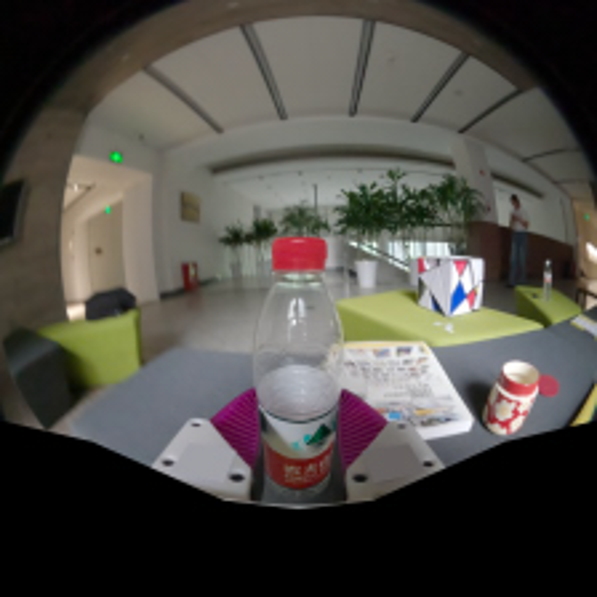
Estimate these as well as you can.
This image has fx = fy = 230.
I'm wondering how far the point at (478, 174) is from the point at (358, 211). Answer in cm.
Approximately 285.3cm.
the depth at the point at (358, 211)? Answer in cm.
Approximately 327.9cm.
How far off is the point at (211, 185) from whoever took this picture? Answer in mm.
Approximately 5423mm.
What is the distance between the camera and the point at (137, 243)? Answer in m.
Approximately 3.610m.
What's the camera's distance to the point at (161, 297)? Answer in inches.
Approximately 153.9in.
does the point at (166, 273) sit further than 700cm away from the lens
No.
